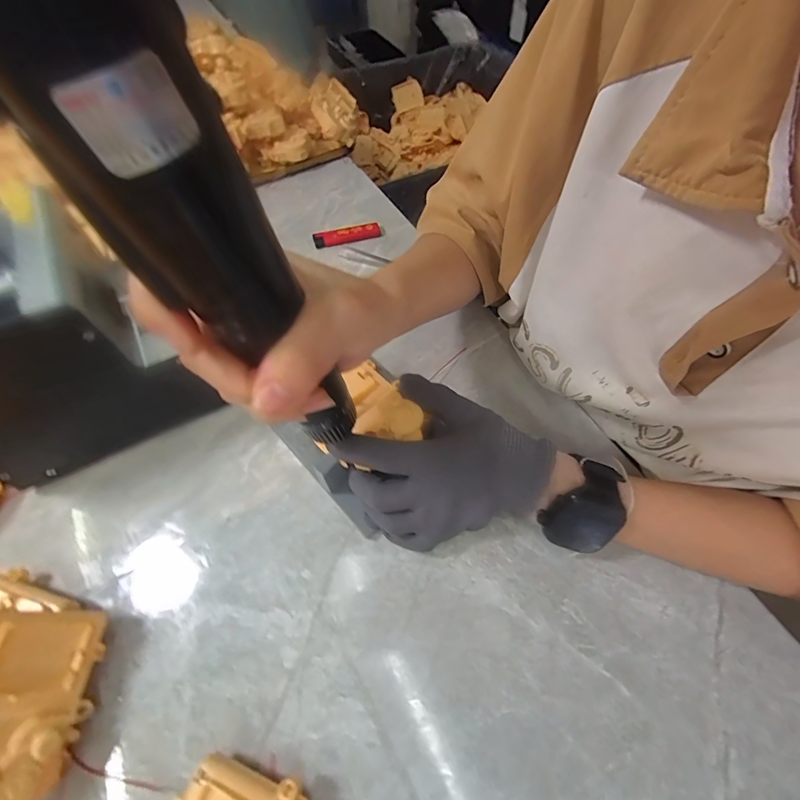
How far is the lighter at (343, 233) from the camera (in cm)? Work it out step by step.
Edge pixels: (313, 242), (381, 229)
Physical span: about 8.2 cm
Apparent span = sqrt((381 - 313)^2 + (242 - 229)^2) = 69 px
Focal length: about 380 px
Depth = focal length * physical span / apparent span = 380 * 8.2 / 69 = 45.2 cm
